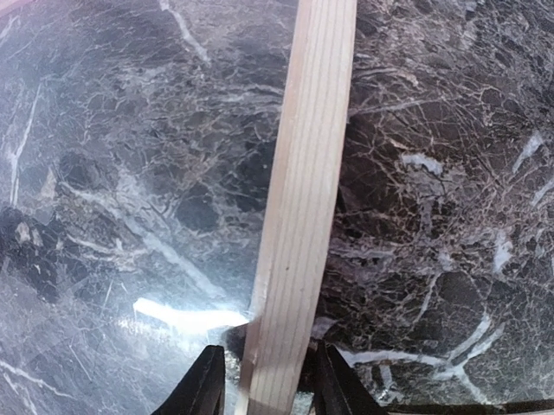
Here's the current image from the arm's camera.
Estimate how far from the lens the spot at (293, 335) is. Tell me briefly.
80 millimeters.

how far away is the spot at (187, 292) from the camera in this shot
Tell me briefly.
Around 105 millimeters.

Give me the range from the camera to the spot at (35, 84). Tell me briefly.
It's 122 millimeters away.

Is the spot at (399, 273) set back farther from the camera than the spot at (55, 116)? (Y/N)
N

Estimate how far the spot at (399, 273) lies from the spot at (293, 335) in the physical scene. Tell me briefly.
~42 millimeters

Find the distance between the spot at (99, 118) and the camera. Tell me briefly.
That's 112 millimeters.

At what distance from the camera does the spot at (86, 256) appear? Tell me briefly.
The camera is 114 millimeters from the spot at (86, 256).

